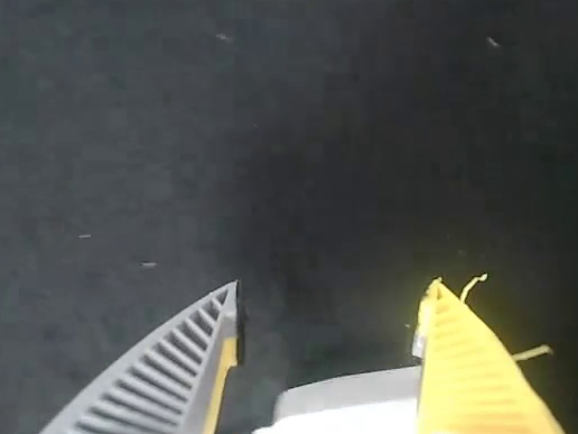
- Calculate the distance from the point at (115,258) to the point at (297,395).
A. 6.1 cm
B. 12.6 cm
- A. 6.1 cm
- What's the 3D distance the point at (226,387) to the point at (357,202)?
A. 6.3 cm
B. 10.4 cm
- A. 6.3 cm
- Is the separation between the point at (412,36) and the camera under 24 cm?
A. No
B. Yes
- B. Yes
